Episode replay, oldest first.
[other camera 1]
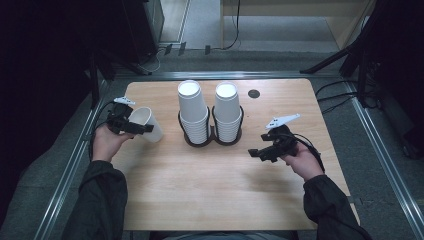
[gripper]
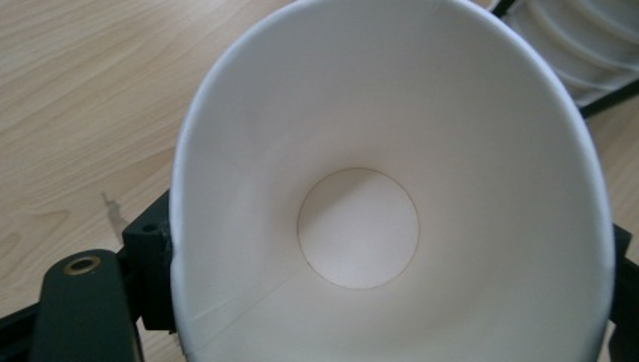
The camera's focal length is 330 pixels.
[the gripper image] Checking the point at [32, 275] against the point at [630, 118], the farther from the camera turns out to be the point at [630, 118].
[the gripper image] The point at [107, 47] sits 8.4 in from the camera.
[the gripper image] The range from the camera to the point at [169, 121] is 7.9 in.
